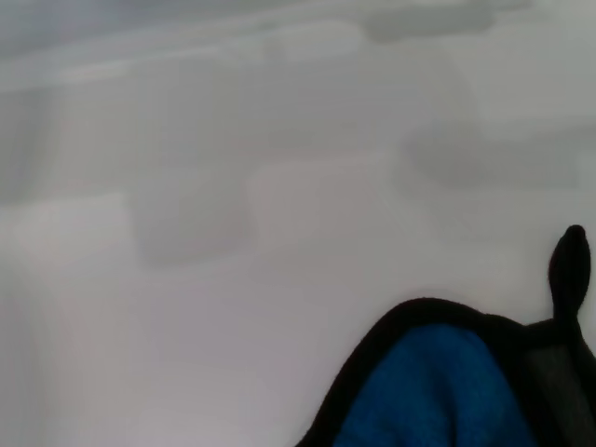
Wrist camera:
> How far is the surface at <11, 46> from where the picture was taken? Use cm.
Roughly 29.6 cm from the viewpoint.
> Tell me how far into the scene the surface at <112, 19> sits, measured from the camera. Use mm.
Depth: 290 mm.
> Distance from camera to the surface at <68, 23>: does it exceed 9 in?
Yes.
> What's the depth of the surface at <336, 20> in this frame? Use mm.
261 mm from the camera.
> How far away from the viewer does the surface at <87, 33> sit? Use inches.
About 11.5 in from the camera.
